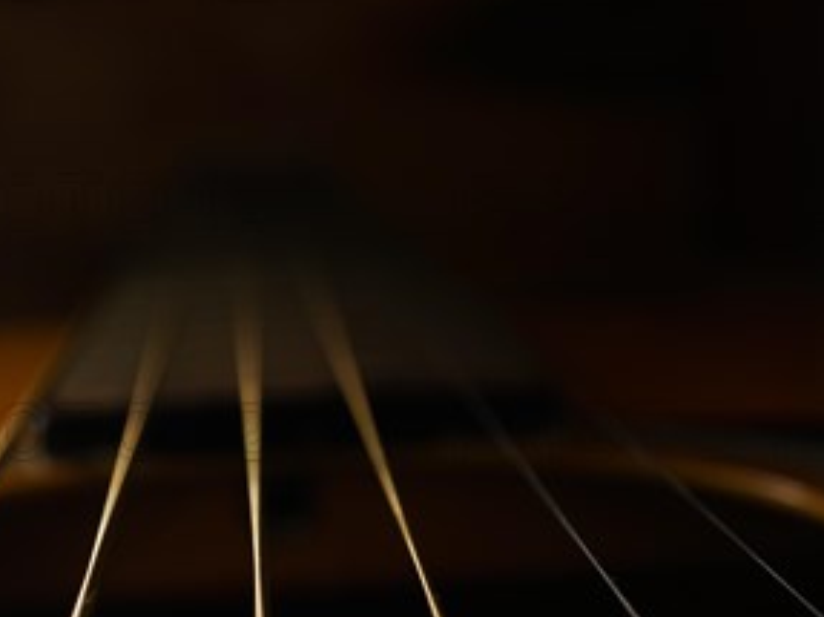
The guitar neck located at <274, 288> appears at a camera distance of 41 cm.
